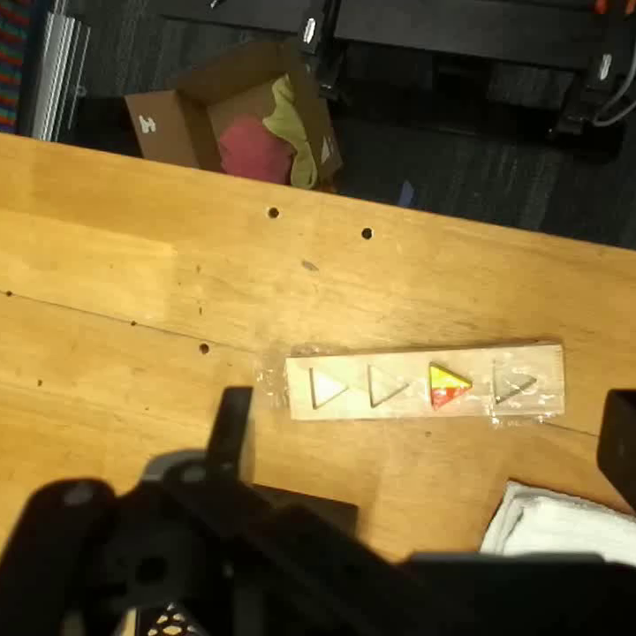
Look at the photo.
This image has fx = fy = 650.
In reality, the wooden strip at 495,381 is 5 centimeters wide.
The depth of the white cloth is 52 centimeters.
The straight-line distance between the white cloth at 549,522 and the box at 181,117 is 84 centimeters.
